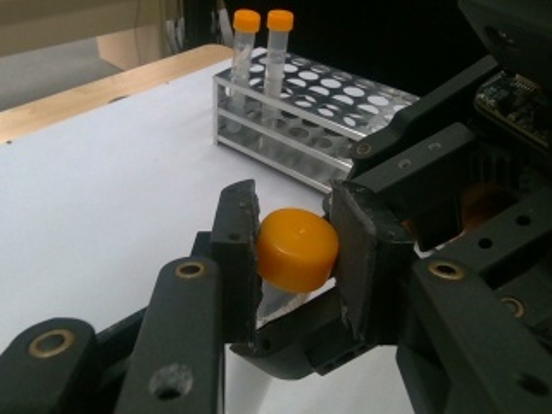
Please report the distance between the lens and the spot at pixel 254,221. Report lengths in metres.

0.093

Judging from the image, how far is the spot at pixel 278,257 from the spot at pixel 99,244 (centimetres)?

21.7

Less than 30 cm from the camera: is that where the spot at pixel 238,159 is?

no

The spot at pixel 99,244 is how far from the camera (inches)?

10.5

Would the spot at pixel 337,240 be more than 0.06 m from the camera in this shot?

yes

